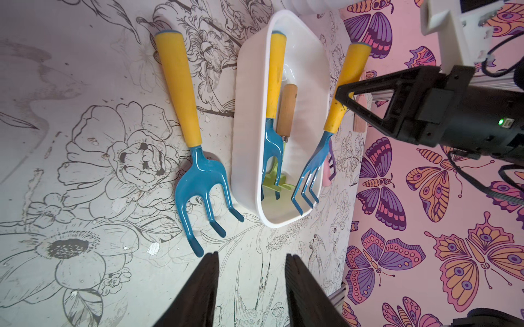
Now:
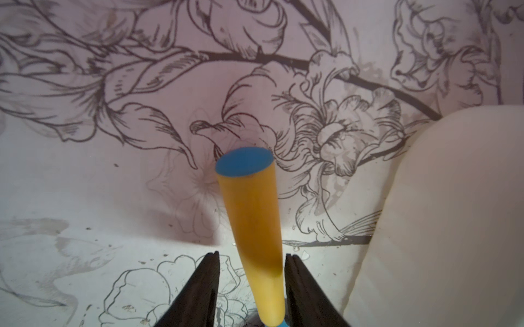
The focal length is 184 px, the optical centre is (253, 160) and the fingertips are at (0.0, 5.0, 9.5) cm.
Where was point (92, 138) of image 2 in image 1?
[77, 4]
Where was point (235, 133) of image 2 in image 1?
[160, 30]
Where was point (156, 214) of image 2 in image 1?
[116, 66]
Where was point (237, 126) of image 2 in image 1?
[161, 27]
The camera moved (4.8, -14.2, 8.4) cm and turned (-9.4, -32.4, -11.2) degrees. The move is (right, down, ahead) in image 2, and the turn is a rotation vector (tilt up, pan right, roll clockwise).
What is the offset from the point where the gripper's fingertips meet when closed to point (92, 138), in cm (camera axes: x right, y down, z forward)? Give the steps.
Match in image 1: (77, 4)
Lens distortion: small, but non-square pixels can throw off triangulation
Depth by eye: about 7.7 cm
Right of the camera = (x - centre x) * depth / focal length = (92 - 253) * 7.7 / 184 = -6.7 cm
Down from the camera = (y - centre y) * depth / focal length = (138 - 160) * 7.7 / 184 = -0.9 cm
Offset = (right, down, depth) - fingertips = (-6.7, -0.9, 7.7) - (0.0, 5.0, 9.5) = (-6.7, -5.9, -1.8) cm
Would the fingertips close on that exact spot? no
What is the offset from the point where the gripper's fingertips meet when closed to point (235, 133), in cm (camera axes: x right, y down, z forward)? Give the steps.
Match in image 1: (160, 30)
Lens distortion: small, but non-square pixels can throw off triangulation
Depth by eye: about 8.8 cm
Right of the camera = (x - centre x) * depth / focal length = (235 - 253) * 8.8 / 184 = -0.9 cm
Down from the camera = (y - centre y) * depth / focal length = (133 - 160) * 8.8 / 184 = -1.3 cm
Offset = (right, down, depth) - fingertips = (-0.9, -1.3, 8.8) - (0.0, 5.0, 9.5) = (-0.9, -6.3, -0.7) cm
Would the fingertips close on that exact spot? no
